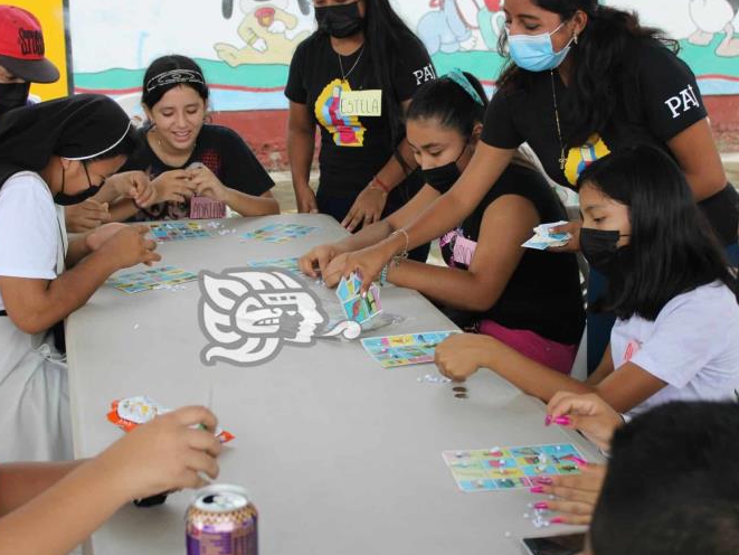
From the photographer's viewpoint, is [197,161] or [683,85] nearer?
[683,85]

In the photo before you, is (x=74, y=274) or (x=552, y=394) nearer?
(x=552, y=394)

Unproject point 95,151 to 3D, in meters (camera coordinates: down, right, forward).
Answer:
(-0.30, -0.66, 2.18)

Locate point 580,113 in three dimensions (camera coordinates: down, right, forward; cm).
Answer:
(-40, 51, 223)

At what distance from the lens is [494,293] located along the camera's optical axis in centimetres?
237

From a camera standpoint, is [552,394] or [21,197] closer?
[552,394]

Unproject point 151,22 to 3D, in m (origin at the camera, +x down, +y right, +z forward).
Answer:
(-2.09, -1.79, 7.46)

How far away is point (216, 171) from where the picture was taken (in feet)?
10.9

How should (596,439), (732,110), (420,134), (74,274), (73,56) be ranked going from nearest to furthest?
(596,439), (74,274), (420,134), (73,56), (732,110)

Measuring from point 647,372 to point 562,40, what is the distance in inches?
37.4

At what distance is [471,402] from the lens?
157 centimetres

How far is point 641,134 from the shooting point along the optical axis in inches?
86.7

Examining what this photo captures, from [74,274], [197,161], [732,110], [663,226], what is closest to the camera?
[663,226]

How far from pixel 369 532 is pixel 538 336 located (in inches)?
52.2

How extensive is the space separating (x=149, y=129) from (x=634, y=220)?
6.68 feet

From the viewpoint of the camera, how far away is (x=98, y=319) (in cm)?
207

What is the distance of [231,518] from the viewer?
0.86 meters

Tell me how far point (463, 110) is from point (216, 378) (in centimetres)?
124

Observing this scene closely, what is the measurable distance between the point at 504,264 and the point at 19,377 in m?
1.21

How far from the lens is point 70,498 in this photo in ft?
3.35

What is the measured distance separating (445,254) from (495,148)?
0.48 meters

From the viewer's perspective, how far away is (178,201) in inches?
126

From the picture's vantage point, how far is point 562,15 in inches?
87.1
